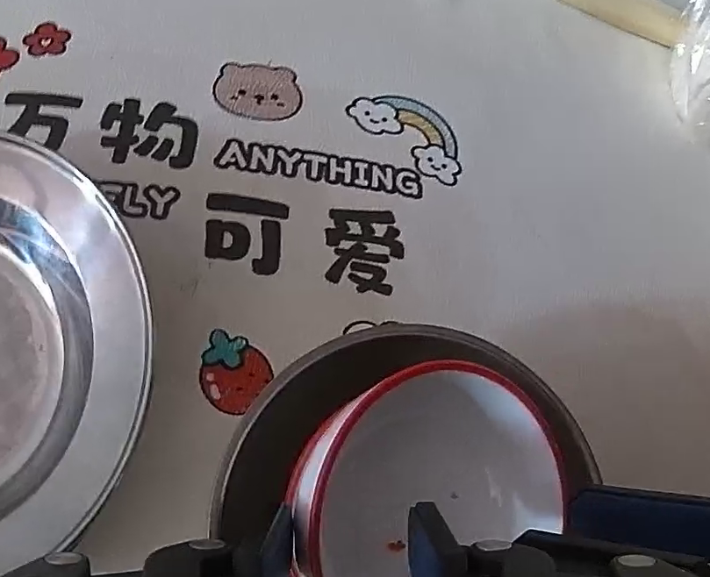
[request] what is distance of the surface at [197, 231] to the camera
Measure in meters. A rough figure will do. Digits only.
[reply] 0.25
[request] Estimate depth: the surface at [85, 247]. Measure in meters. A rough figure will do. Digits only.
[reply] 0.20
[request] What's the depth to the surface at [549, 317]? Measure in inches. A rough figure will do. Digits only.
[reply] 11
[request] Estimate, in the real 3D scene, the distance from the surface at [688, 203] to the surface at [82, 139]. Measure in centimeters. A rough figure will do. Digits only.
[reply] 32
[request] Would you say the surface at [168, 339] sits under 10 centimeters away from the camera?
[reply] no
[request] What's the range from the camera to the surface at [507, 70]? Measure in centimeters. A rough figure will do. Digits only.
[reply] 34
